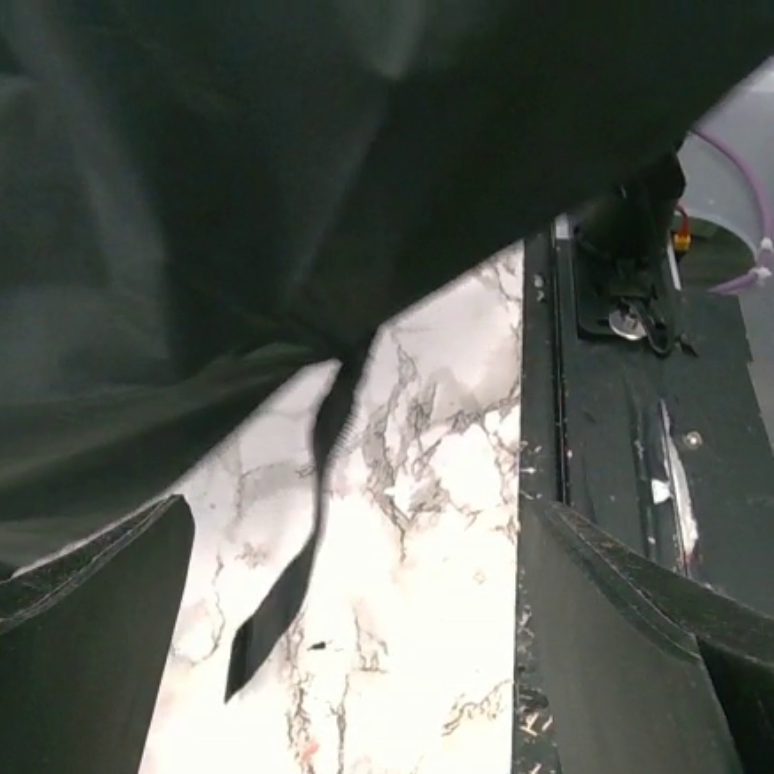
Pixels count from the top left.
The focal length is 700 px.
Q: how far are the fingertips from the black rail located at (599, 479)? A rough figure will do. Spell it out.
Answer:
Two hundred eighty-seven millimetres.
In this wrist-cam shot, is the narrow fabric strap located at (286, 610) on the left or the right side of the fingers?
Answer:
Left.
what's the forward distance to the narrow fabric strap located at (286, 610) from the fingertips along the tool axis
A rough figure will do. Spell it out.
Answer:
Seventy-eight millimetres.
